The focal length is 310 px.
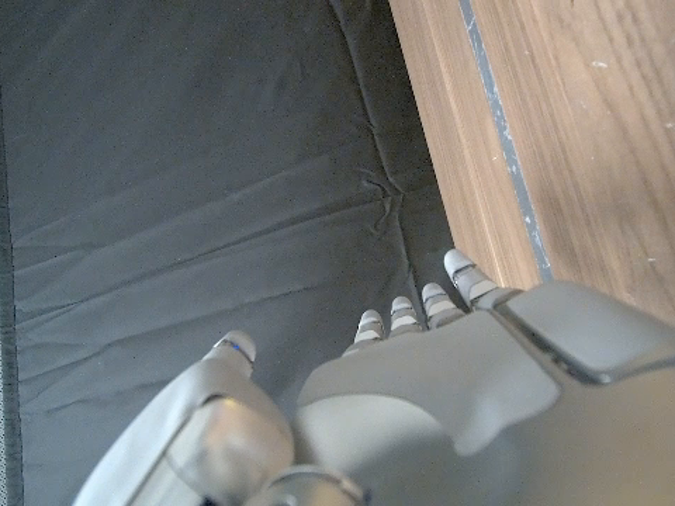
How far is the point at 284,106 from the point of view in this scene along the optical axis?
57.8 centimetres

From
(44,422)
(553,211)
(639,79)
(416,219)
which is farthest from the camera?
(44,422)

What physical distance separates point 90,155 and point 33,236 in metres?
0.18

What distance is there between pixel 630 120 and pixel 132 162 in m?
0.73

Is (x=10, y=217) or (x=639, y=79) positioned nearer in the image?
(x=639, y=79)

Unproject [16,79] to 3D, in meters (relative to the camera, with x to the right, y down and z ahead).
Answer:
(-0.695, -0.346, 0.735)

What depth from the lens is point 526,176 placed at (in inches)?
8.26

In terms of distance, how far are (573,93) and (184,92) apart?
2.172 ft

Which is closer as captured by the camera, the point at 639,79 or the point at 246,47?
the point at 639,79

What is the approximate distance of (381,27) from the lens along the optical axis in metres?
0.56

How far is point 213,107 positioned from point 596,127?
24.37 inches

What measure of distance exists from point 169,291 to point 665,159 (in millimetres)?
628

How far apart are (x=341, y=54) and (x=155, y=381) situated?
0.62 metres

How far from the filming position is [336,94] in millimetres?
561

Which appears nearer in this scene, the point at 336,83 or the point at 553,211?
the point at 553,211

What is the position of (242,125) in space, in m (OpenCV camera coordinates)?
(-0.171, -0.213, 0.590)

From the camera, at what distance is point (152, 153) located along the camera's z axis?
2.040 feet

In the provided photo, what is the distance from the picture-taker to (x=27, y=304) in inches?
24.83

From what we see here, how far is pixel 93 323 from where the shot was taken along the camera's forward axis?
592 mm

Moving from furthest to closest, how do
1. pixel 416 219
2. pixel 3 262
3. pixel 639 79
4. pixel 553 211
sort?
pixel 3 262 → pixel 416 219 → pixel 553 211 → pixel 639 79

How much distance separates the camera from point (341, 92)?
56.1 centimetres

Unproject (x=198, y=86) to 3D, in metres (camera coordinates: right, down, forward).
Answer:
(-0.261, -0.291, 0.622)

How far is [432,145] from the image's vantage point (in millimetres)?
460
